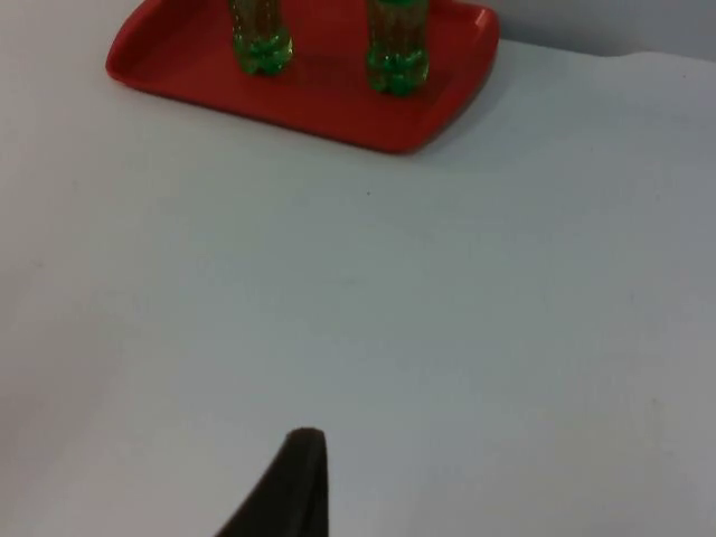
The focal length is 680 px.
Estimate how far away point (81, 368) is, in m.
0.479
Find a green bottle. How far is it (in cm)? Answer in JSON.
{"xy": [396, 60], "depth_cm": 64.5}
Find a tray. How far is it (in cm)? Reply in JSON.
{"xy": [170, 50], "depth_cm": 73.7}
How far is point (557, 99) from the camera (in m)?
0.653
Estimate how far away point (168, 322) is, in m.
0.502
